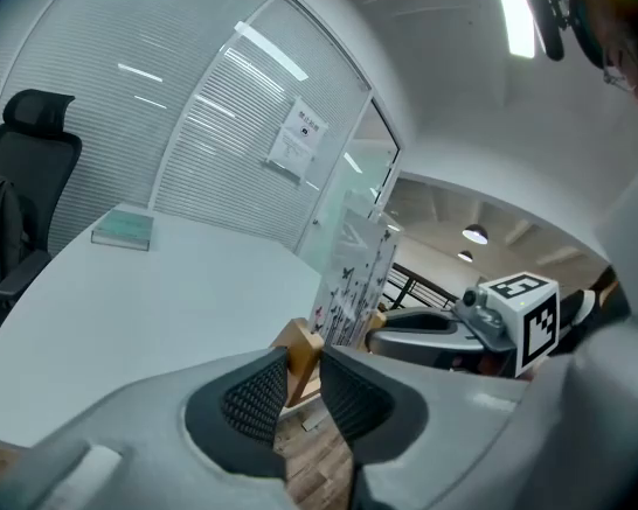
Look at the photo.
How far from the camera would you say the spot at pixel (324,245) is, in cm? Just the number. 183.6
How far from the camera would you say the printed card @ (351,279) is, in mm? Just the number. 117
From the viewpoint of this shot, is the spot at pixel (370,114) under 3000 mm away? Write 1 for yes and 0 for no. 1
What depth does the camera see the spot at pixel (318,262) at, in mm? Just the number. 1905
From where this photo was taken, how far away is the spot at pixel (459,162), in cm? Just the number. 163.9
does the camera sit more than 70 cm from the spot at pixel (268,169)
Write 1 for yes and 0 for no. 1
